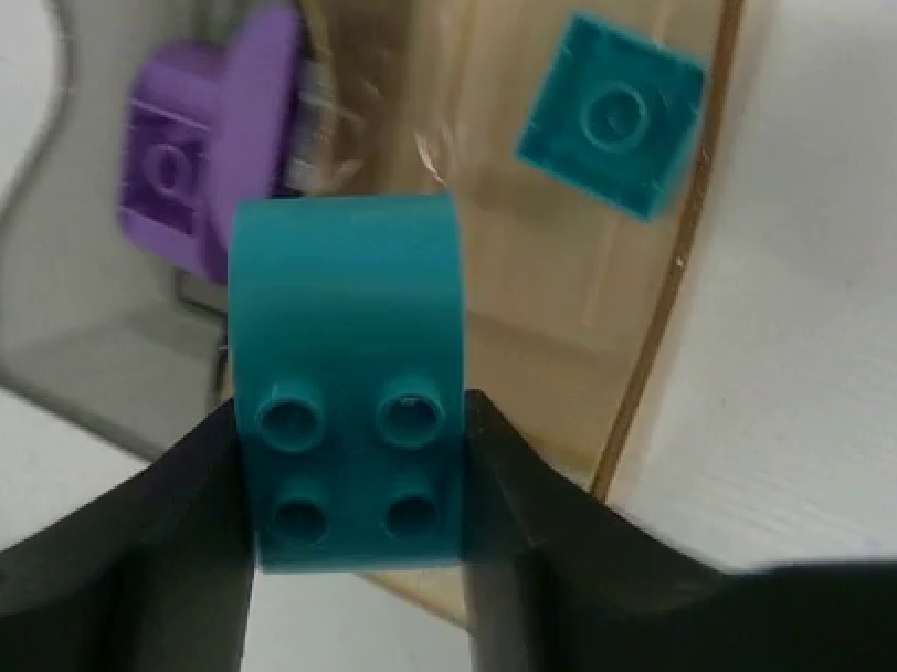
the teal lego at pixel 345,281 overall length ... 55 mm.
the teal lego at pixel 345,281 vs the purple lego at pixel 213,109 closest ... The teal lego.
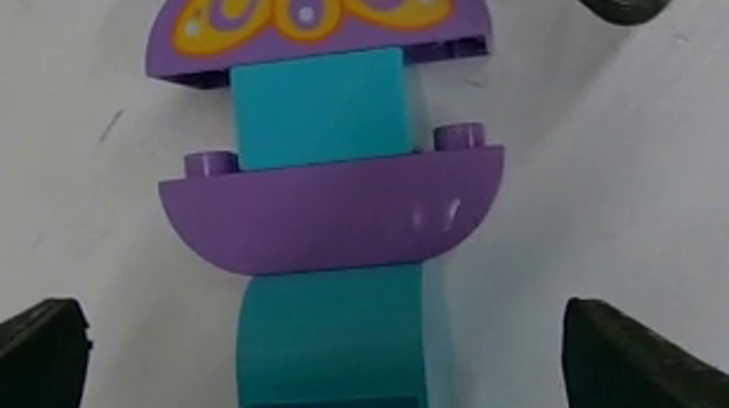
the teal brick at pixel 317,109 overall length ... 31 mm.
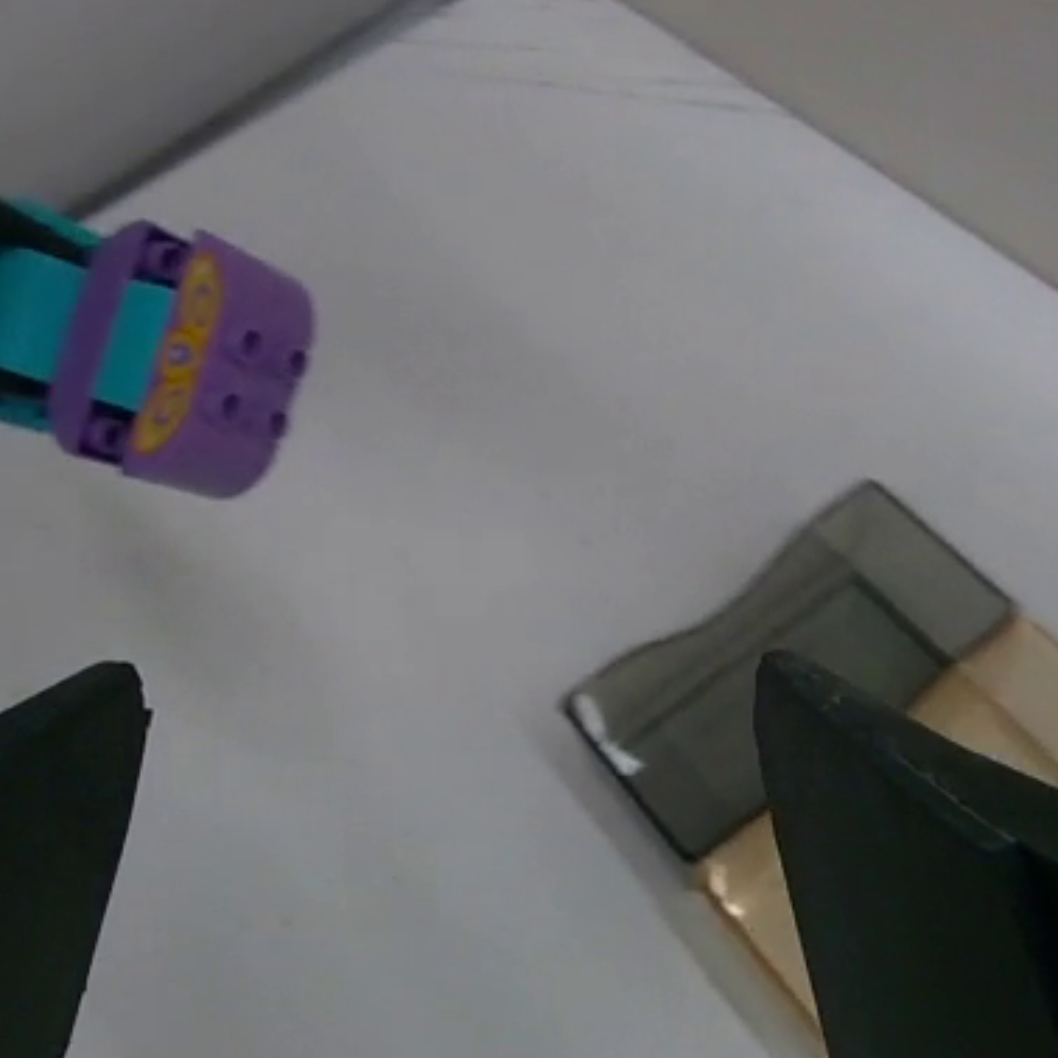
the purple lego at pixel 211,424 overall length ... 58 mm.
